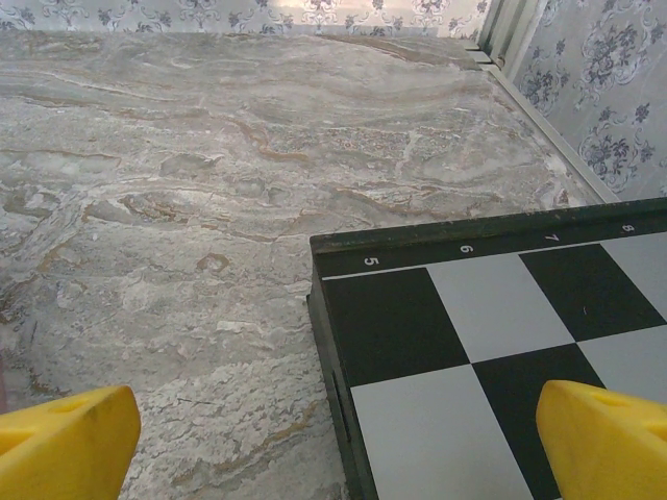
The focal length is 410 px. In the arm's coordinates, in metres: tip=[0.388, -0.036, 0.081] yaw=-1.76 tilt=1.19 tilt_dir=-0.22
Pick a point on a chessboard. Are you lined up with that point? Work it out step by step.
Chessboard: at (445, 322)
Where the gripper would land if lowered vertically: (325, 478)
Offset right in the image ≈ 0.038 m
Offset up in the image ≈ 0.039 m
Image right, in the arm's axes = (cos(yaw), sin(yaw)) = (cos(-1.76), sin(-1.76)) = (-0.188, -0.982)
Image up, in the arm's axes = (-sin(yaw), cos(yaw)) = (0.982, -0.188)
Move = offset right × image right + offset up × image up = 0.038 × (-0.188, -0.982) + 0.039 × (0.982, -0.188) = (0.031, -0.045) m
New position = tip + move = (0.388, -0.036) + (0.031, -0.045) = (0.419, -0.081) m
Length of the move = √(0.031² + (-0.045)²) = 0.055 m
Lined up (within 0.02 m)? 0.055 ≥ 0.02, so no
